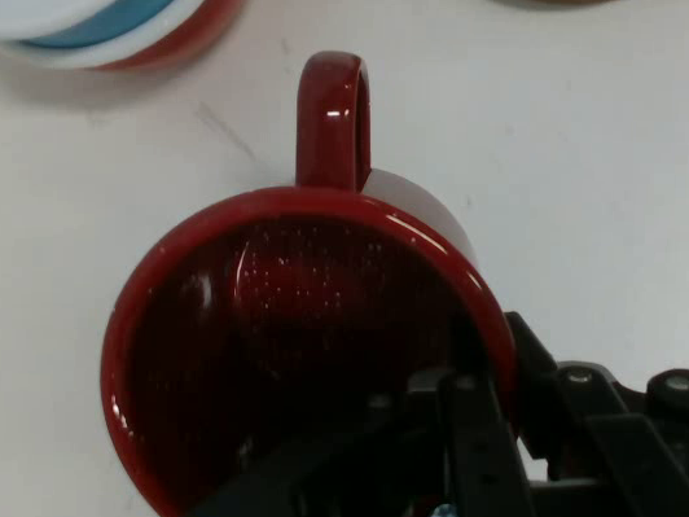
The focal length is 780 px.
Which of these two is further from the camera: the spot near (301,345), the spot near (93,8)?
the spot near (93,8)

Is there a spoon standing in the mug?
No, there isn't.

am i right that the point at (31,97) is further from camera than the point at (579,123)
yes

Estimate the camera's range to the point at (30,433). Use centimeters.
36.5 centimeters

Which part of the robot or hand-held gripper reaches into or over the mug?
The gripper's jaws reach over the rim and into the mug.

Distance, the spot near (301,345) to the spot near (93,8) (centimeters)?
14.8 centimeters

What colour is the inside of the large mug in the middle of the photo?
The inside of the mug is dark red.

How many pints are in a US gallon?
Eight pints

